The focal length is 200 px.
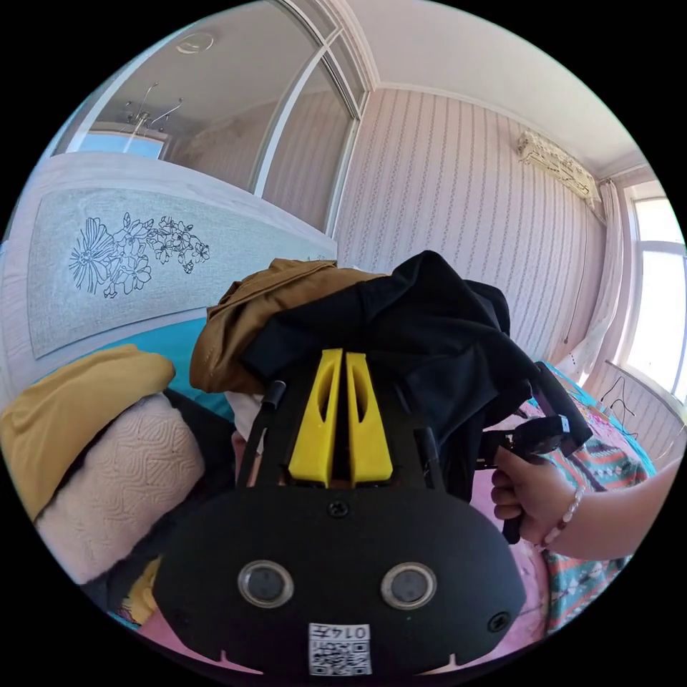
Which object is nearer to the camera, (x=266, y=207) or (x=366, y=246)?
(x=266, y=207)

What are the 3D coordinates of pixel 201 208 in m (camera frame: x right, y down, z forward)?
(-0.473, -0.463, 0.448)

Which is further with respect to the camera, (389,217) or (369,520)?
(389,217)

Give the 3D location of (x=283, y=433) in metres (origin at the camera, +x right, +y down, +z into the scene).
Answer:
(-0.025, 0.032, 0.072)

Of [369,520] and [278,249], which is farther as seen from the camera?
[278,249]

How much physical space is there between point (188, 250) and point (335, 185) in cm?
142.5

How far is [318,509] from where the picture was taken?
45mm

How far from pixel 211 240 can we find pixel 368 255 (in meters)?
1.223

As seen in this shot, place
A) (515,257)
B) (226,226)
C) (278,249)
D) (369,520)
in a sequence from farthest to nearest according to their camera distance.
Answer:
(515,257), (278,249), (226,226), (369,520)

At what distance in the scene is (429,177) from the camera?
1.193 m

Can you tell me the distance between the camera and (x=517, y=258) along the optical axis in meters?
1.211

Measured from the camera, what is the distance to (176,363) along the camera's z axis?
1.198 feet

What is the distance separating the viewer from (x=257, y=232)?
2.359 ft

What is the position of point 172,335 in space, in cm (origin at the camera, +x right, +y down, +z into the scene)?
(-49.2, -4.5, 43.7)

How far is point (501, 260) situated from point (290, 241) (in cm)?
160.8

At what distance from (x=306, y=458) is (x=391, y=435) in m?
0.033

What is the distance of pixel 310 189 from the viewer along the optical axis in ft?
4.472

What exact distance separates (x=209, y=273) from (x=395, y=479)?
0.767 metres

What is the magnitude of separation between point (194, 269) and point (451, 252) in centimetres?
165.8

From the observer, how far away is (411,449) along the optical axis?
6.7cm

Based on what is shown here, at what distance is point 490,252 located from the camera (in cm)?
127.0

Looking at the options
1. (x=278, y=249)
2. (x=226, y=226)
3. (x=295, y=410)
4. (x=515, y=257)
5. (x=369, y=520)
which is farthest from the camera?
(x=515, y=257)

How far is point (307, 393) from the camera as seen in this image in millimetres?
90
